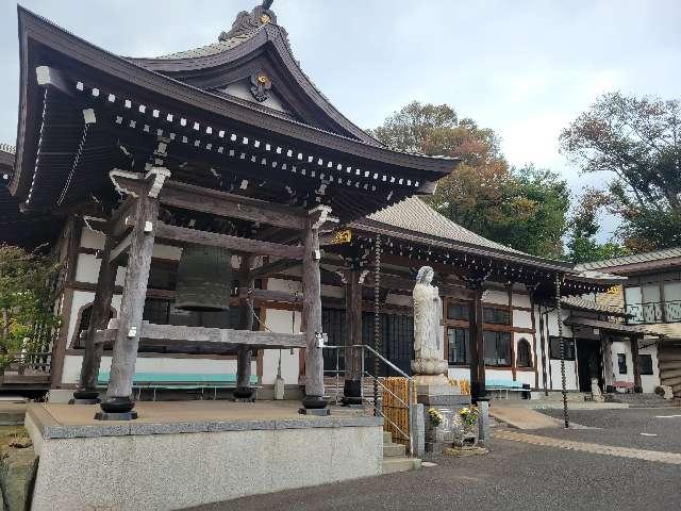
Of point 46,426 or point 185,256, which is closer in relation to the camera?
point 46,426

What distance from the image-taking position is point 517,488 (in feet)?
21.4

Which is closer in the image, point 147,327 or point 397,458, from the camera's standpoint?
point 147,327

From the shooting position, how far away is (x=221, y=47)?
8.41 meters

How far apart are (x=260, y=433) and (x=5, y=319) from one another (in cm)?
741

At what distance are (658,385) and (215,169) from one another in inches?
995

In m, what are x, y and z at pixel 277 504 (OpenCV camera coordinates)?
(-0.75, 2.96, 5.76)

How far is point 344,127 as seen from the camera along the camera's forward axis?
8.62 metres

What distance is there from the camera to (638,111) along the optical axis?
35.5 metres

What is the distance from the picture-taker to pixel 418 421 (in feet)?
27.7

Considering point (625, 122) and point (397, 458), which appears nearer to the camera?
point (397, 458)

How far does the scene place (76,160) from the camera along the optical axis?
6781mm

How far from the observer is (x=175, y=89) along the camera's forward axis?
5.94 m

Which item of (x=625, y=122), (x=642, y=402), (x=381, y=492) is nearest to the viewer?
(x=381, y=492)

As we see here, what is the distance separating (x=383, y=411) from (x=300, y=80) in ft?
20.8

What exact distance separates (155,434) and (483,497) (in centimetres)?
408

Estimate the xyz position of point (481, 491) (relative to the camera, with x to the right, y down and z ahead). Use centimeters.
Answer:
(184, 308, 632)

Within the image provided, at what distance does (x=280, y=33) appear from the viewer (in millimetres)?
8367

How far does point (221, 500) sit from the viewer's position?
19.4 ft

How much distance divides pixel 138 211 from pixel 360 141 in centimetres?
359

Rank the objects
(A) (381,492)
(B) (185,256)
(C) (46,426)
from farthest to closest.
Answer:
(B) (185,256) → (A) (381,492) → (C) (46,426)

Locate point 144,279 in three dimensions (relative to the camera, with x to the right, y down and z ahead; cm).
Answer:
(-260, 32, 641)

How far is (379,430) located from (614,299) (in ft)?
99.8
